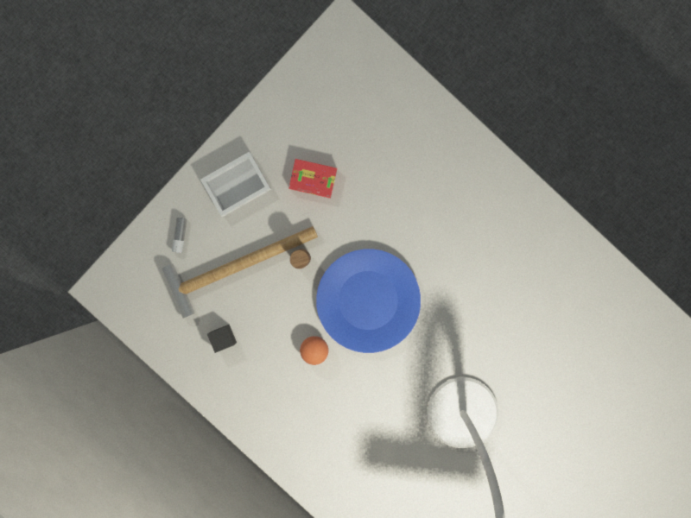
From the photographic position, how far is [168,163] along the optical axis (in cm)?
220.9

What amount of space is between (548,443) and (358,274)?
20.66 inches

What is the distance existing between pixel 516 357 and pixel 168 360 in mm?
713

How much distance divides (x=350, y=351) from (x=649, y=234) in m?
1.18

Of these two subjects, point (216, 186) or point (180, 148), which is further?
point (180, 148)

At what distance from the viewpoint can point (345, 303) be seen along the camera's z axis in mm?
1496

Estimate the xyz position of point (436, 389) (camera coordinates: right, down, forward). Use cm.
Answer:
(18.6, 26.7, 149.1)

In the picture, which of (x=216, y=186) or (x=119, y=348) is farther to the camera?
(x=119, y=348)

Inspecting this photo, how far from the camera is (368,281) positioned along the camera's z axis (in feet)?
4.90

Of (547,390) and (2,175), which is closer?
(547,390)

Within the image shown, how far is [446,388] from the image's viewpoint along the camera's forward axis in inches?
58.54

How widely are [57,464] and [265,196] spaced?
63.5 centimetres

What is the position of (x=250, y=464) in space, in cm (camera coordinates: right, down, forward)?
(-26.5, 57.5, 205.2)

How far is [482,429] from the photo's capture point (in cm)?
148.9

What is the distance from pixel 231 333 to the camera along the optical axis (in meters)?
1.48

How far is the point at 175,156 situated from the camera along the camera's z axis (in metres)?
2.21

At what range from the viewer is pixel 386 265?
58.47 inches
